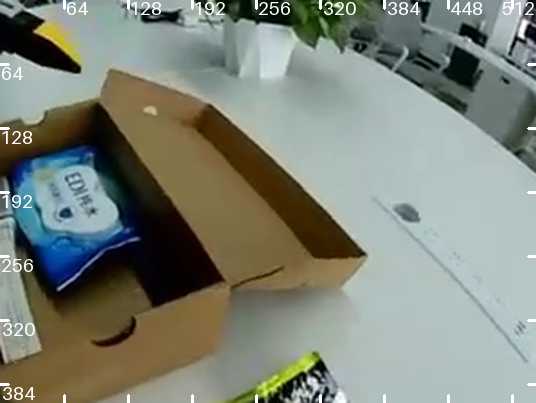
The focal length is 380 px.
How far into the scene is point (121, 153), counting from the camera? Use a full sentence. The camera sees point (121, 153) at a depth of 35.4 centimetres.
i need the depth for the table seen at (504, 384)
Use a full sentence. The distance between the lens and the table seen at (504, 384) is 31.0 centimetres.
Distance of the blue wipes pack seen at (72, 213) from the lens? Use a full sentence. The distance between the lens and the blue wipes pack seen at (72, 213) is 32.9 centimetres.
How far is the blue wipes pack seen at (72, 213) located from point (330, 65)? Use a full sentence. The estimated distance from point (330, 65) to the blue wipes pack seen at (72, 213) is 81.4 centimetres.
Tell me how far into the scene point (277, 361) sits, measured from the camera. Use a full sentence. Measured from the camera, point (277, 361) is 28.9 centimetres away.
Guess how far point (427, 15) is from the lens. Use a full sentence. The estimated depth of point (427, 15) from the camera is 486.5 centimetres.
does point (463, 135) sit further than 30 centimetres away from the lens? Yes
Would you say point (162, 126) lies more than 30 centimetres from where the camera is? Yes
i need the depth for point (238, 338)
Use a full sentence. The photo places point (238, 338) at a depth of 29.9 centimetres.
